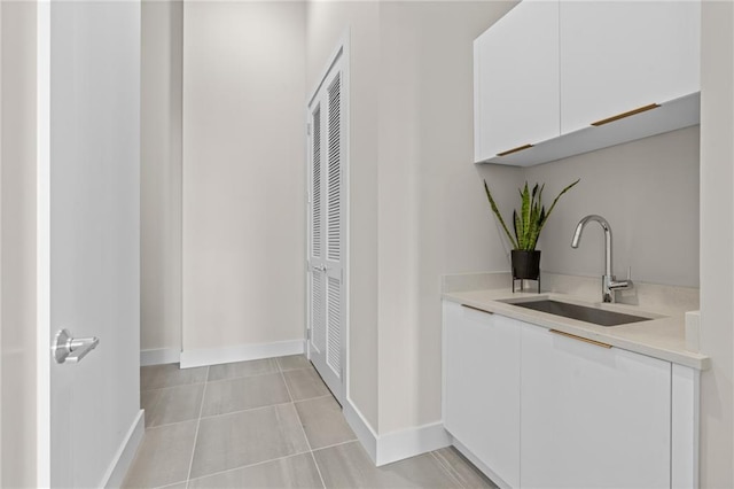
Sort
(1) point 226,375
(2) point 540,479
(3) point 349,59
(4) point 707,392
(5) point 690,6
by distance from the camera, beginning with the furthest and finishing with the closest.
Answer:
(1) point 226,375 → (3) point 349,59 → (2) point 540,479 → (5) point 690,6 → (4) point 707,392

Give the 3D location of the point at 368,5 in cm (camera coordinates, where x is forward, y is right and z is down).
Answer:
(183, 1, -121)

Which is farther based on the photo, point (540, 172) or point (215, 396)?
point (215, 396)

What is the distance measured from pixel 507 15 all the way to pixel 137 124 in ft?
6.16

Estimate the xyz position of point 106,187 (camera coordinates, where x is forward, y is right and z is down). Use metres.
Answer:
(1.38, -1.00, -0.22)

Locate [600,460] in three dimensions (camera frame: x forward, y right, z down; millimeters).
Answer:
(1064, 687, 637)

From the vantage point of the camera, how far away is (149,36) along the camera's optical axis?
3.16 m

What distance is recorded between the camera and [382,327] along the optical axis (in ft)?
5.62

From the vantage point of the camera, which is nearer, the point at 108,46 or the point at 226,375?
the point at 108,46

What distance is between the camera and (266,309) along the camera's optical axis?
333 centimetres

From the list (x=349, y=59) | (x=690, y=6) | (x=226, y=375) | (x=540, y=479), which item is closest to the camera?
(x=690, y=6)

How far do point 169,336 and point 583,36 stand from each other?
3.54 metres

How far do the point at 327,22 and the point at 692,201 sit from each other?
247cm

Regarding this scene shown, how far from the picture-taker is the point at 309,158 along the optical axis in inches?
129

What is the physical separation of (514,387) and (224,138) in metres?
2.98

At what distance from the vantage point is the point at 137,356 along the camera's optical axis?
6.01 ft

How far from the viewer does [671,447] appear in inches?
35.4

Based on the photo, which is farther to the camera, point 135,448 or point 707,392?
point 135,448

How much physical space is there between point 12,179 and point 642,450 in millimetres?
1529

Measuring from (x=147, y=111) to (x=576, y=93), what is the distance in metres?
3.29

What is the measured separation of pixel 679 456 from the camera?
88cm

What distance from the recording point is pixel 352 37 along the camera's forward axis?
207 cm

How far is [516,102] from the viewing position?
1.65m
